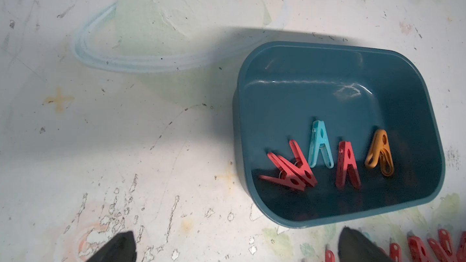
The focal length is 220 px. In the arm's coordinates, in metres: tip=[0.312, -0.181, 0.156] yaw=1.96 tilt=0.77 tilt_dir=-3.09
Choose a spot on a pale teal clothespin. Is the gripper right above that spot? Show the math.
Pale teal clothespin: pixel (320, 144)
Where the gripper would land: (193, 195)
Error right in the picture ≈ 0.157 m
Error up in the picture ≈ 0.052 m
Picture right, in the arm's axes = (cos(yaw), sin(yaw)) = (cos(1.96), sin(1.96)) = (-0.379, 0.925)
Picture up, in the arm's axes = (-sin(yaw), cos(yaw)) = (-0.925, -0.379)
Move = error right × picture right + error up × picture up = 0.157 × (-0.379, 0.925) + 0.052 × (-0.925, -0.379) = (-0.108, 0.126) m
New position = tip + move = (0.312, -0.181) + (-0.108, 0.126) = (0.204, -0.055) m
Length of the move = √((-0.108)² + 0.126²) = 0.166 m
Lined up (within 0.02 m)? 0.166 ≥ 0.02, so no
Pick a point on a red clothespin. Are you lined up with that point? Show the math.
Red clothespin: pixel (346, 166)
Where the gripper would land: (193, 195)
Error right in the picture ≈ 0.184 m
Error up in the picture ≈ 0.027 m
Picture right, in the arm's axes = (cos(yaw), sin(yaw)) = (cos(1.96), sin(1.96)) = (-0.379, 0.925)
Picture up, in the arm's axes = (-sin(yaw), cos(yaw)) = (-0.925, -0.379)
Move = error right × picture right + error up × picture up = 0.184 × (-0.379, 0.925) + 0.027 × (-0.925, -0.379) = (-0.095, 0.160) m
New position = tip + move = (0.312, -0.181) + (-0.095, 0.160) = (0.217, -0.021) m
Length of the move = √((-0.095)² + 0.160²) = 0.186 m
Lined up (within 0.02 m)? 0.186 ≥ 0.02, so no
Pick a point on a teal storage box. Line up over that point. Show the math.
Teal storage box: pixel (354, 87)
Where the gripper would land: (193, 195)
Error right in the picture ≈ 0.223 m
Error up in the picture ≈ 0.131 m
Picture right, in the arm's axes = (cos(yaw), sin(yaw)) = (cos(1.96), sin(1.96)) = (-0.379, 0.925)
Picture up, in the arm's axes = (-sin(yaw), cos(yaw)) = (-0.925, -0.379)
Move = error right × picture right + error up × picture up = 0.223 × (-0.379, 0.925) + 0.131 × (-0.925, -0.379) = (-0.206, 0.157) m
New position = tip + move = (0.312, -0.181) + (-0.206, 0.157) = (0.106, -0.024) m
Length of the move = √((-0.206)² + 0.157²) = 0.259 m
Lined up already (within 0.02 m)? 0.259 ≥ 0.02, so no
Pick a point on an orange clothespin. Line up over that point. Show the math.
Orange clothespin: pixel (378, 154)
Where the gripper would land: (193, 195)
Error right in the picture ≈ 0.236 m
Error up in the picture ≈ 0.041 m
Picture right, in the arm's axes = (cos(yaw), sin(yaw)) = (cos(1.96), sin(1.96)) = (-0.379, 0.925)
Picture up, in the arm's axes = (-sin(yaw), cos(yaw)) = (-0.925, -0.379)
Move = error right × picture right + error up × picture up = 0.236 × (-0.379, 0.925) + 0.041 × (-0.925, -0.379) = (-0.127, 0.203) m
New position = tip + move = (0.312, -0.181) + (-0.127, 0.203) = (0.185, 0.022) m
Length of the move = √((-0.127)² + 0.203²) = 0.239 m
Lined up already (within 0.02 m)? 0.239 ≥ 0.02, so no
